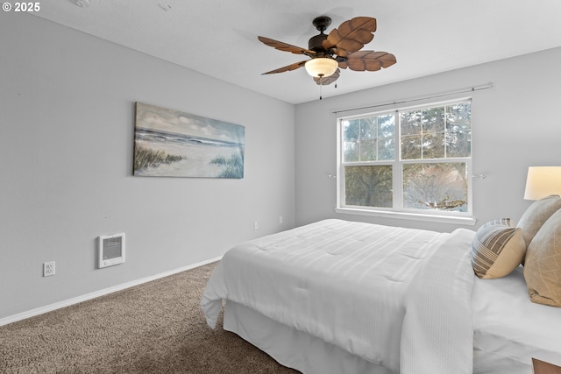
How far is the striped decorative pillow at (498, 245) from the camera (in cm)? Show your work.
Opposite edges: (498, 219), (498, 278)
Actual size ≈ 29.1 cm
Size in the image = 278 − 219 = 59 px
Focal length ≈ 270 px
Depth = focal length × actual size ÷ size in the image = 270 × 29.1 ÷ 59 = 133.2 cm
